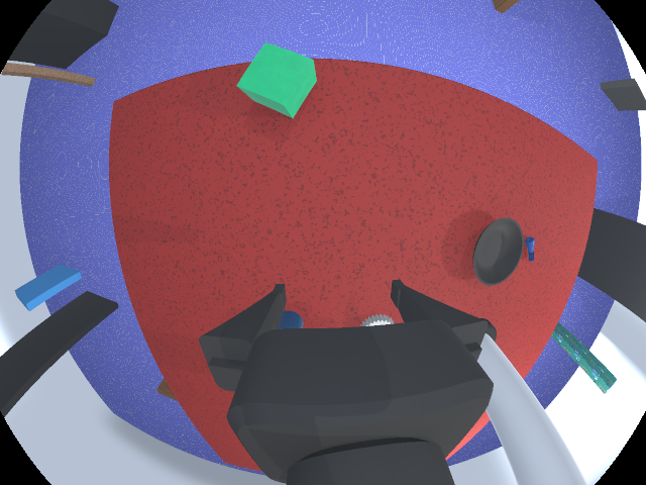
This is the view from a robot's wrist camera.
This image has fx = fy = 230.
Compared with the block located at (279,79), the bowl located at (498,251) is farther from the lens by 8.4cm.
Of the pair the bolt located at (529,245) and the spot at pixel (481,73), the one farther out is the spot at pixel (481,73).
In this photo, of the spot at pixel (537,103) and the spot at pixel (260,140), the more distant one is the spot at pixel (537,103).
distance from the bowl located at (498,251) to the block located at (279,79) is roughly 31.8cm
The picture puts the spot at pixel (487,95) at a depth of 18.4cm.
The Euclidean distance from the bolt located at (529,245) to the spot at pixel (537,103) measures 147.5cm.
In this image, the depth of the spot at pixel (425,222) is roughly 23.5cm.
